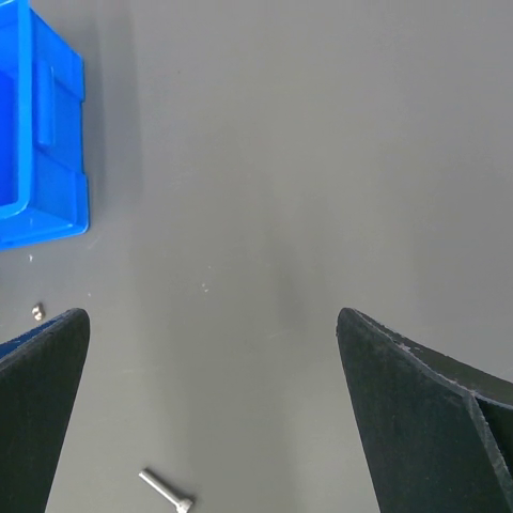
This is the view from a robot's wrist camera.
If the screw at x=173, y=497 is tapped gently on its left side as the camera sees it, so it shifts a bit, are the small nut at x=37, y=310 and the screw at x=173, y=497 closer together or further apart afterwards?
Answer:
Further apart
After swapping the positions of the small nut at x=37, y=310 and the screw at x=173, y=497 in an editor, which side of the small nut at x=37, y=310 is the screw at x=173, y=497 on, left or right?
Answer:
Left
